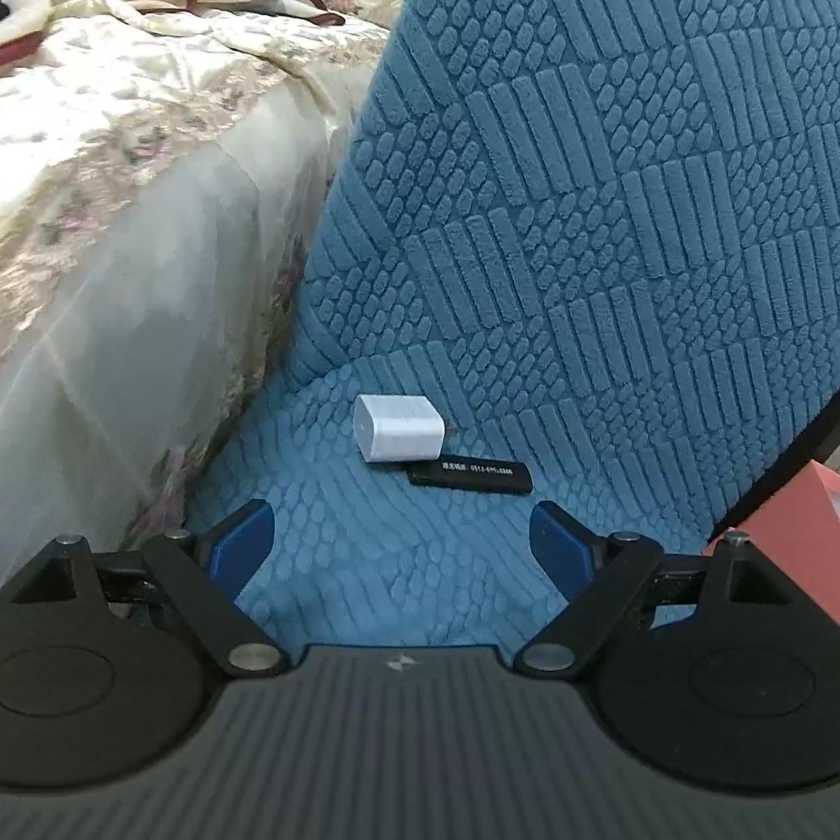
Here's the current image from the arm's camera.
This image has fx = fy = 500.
Question: Determine the physical width of the small white charger.
(A) 1.1 inches (B) 2.1 inches
Answer: (B) 2.1 inches

Question: Guess how far the small white charger is from the lens.
(A) 7.2 inches (B) 10.6 inches
Answer: (B) 10.6 inches

